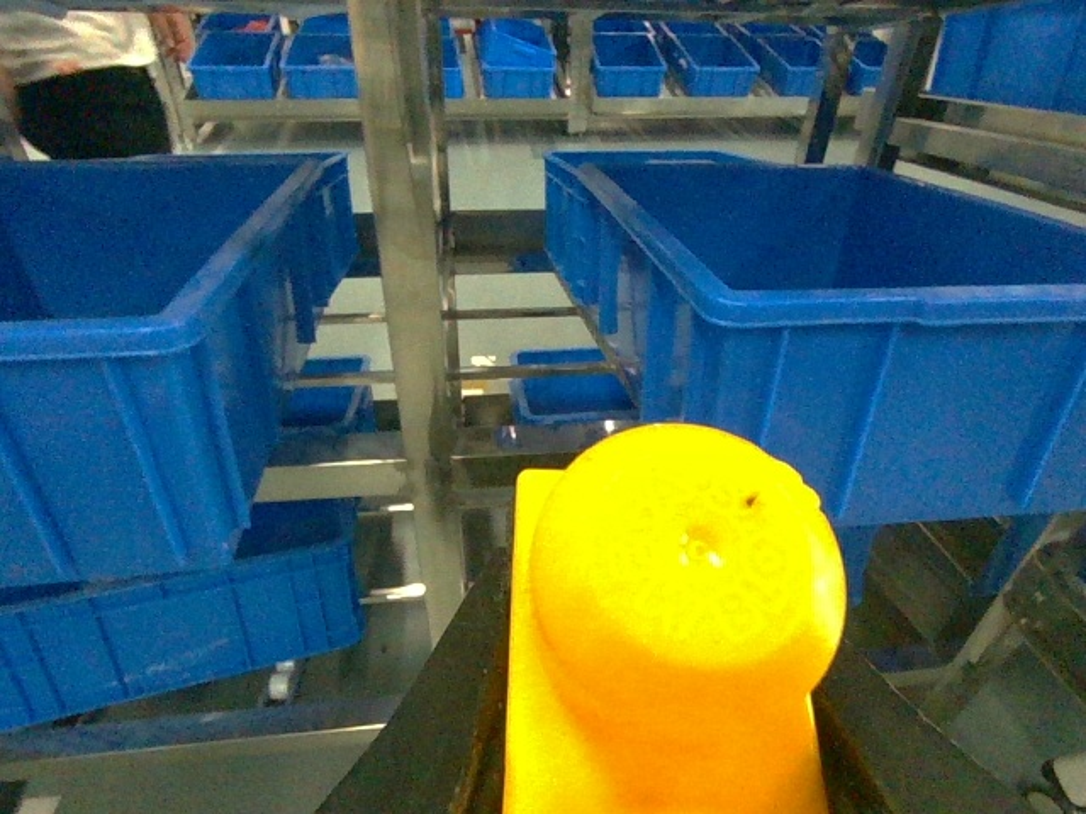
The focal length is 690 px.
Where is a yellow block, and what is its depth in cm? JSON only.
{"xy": [679, 636], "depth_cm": 5.9}
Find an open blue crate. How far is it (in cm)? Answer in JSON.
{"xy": [832, 324], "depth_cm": 37.7}
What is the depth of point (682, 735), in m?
0.065
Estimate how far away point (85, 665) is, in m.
0.765
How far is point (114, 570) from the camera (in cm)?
41.5
